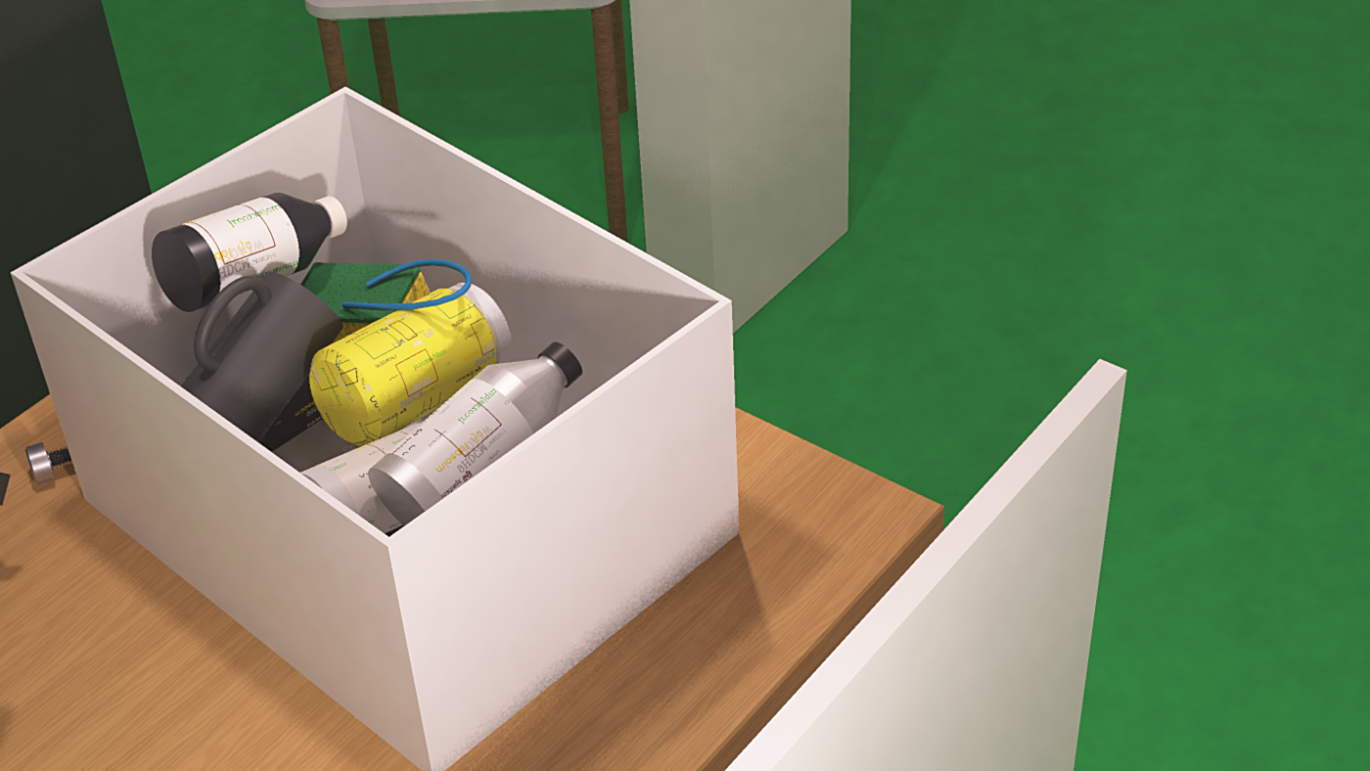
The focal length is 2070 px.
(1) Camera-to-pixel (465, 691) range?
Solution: 4.4 ft
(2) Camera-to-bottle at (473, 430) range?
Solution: 4.4 ft
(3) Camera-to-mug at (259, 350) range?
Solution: 4.7 ft
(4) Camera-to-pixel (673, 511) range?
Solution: 4.7 ft
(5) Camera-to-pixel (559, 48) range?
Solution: 11.7 ft
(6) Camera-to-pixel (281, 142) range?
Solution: 5.1 ft
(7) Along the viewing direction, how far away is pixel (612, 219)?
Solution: 10.2 ft
